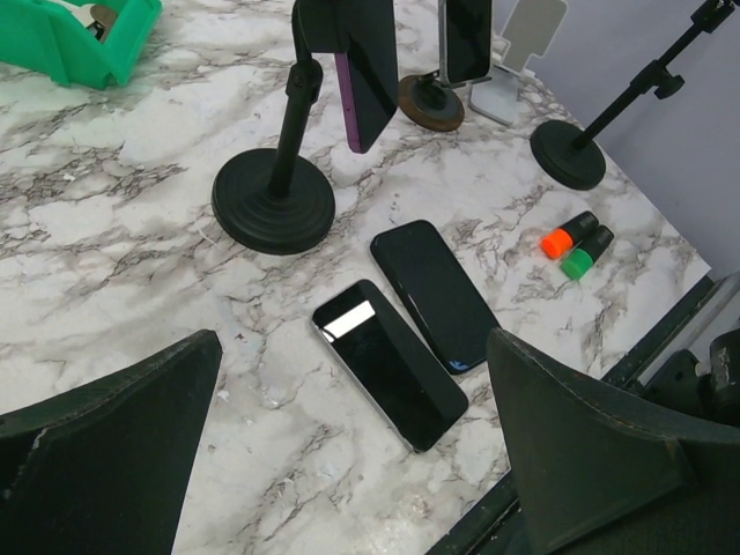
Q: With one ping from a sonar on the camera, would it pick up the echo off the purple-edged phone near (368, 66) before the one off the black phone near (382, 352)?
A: yes
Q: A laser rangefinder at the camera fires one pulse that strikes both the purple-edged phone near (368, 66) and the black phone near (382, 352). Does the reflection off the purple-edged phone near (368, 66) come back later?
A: no
